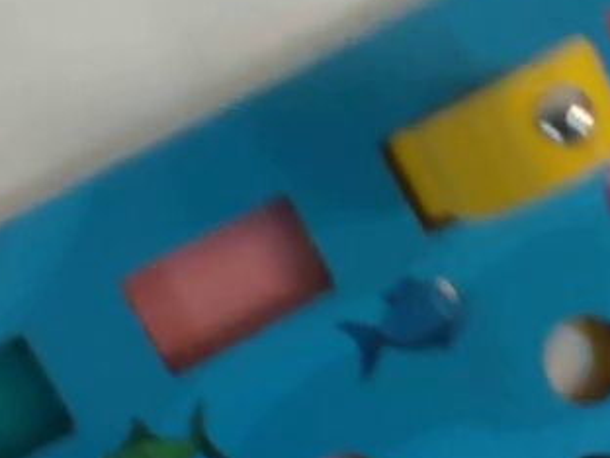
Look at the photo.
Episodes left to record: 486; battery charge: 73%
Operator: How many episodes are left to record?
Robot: 486 episodes
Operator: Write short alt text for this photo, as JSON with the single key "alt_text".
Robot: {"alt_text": "Blurry close-up of a blue board with painted sea creatures, a reddish rectangle and a yellow block with a shiny knob"}
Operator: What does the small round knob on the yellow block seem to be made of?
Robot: Shiny metal
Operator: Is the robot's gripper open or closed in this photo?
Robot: The gripper can't be seen in this photo, so there's no way to tell.
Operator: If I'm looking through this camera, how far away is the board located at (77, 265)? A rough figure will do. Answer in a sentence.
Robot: Looking through the camera, the board located at (77, 265) is about 17 centimetres away.
